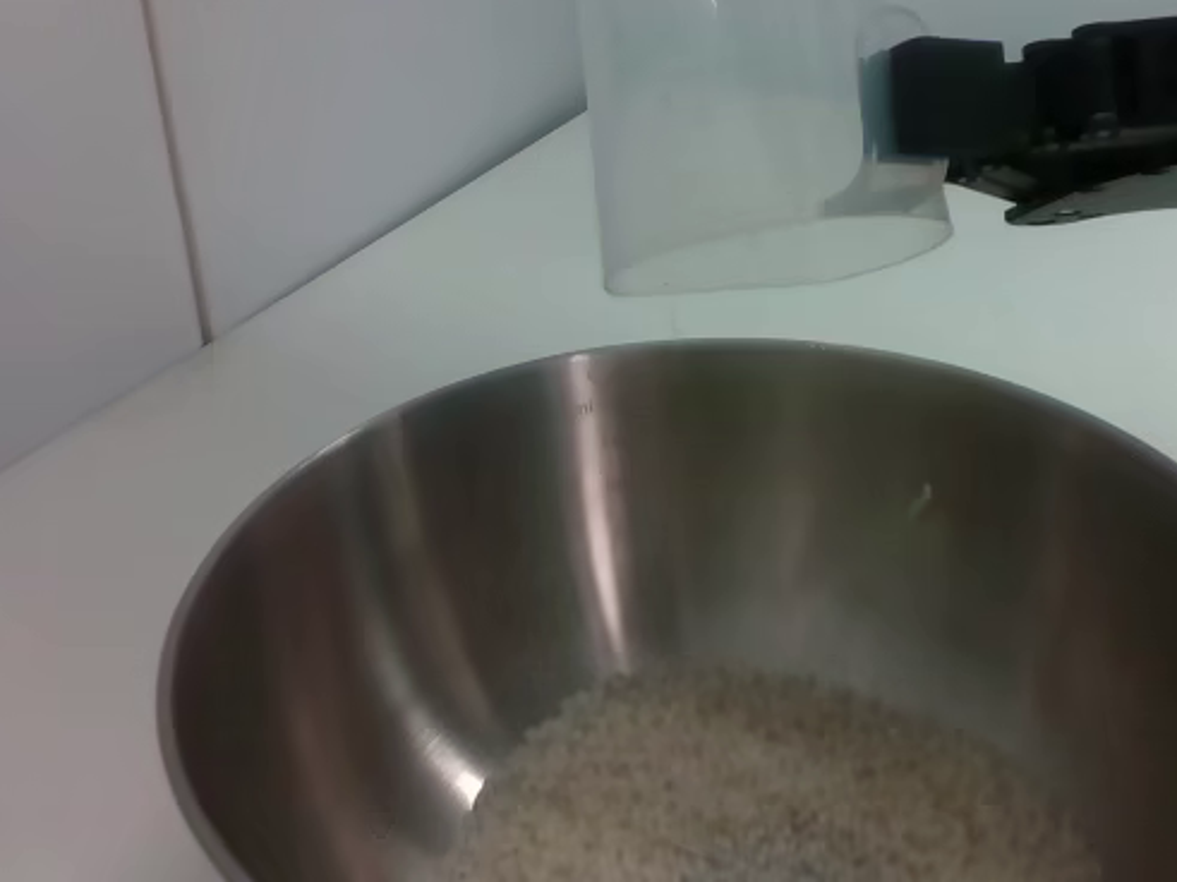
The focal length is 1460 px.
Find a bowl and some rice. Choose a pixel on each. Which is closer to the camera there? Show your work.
Bowl: pixel (624, 526), depth ≈ 39.6 cm
Rice: pixel (780, 787), depth ≈ 35.8 cm
Depths: 35.8 < 39.6
Closer: rice
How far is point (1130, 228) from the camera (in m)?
0.67
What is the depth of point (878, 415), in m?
0.39
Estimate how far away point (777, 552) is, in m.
0.40
